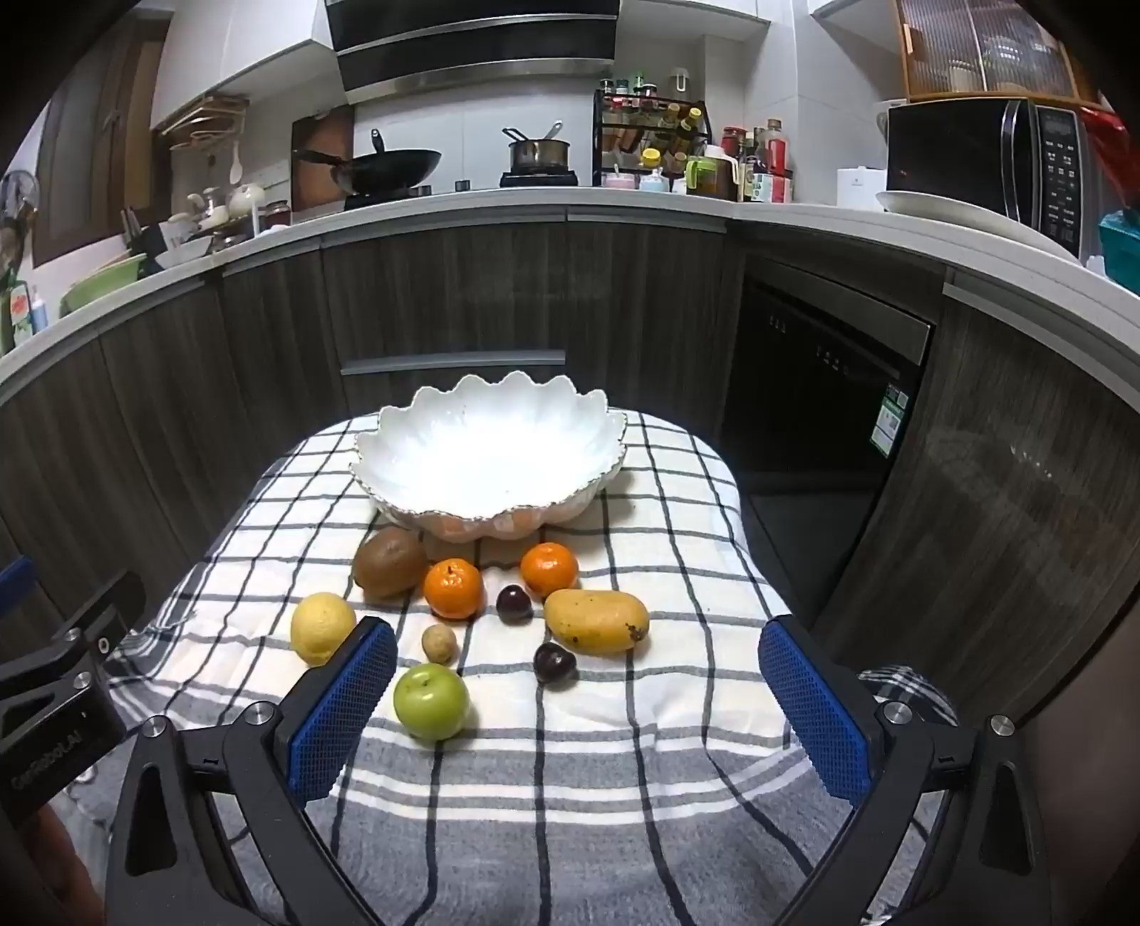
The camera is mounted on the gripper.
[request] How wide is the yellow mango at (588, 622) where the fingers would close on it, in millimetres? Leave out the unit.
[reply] 45
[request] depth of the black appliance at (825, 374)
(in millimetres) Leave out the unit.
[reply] 581
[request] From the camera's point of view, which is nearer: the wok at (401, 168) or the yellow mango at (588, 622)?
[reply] yellow mango
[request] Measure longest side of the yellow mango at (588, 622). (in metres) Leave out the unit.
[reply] 0.072
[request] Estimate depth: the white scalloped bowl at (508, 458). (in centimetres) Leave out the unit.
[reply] 50.8
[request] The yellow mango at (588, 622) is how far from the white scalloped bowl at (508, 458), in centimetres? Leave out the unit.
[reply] 26.7
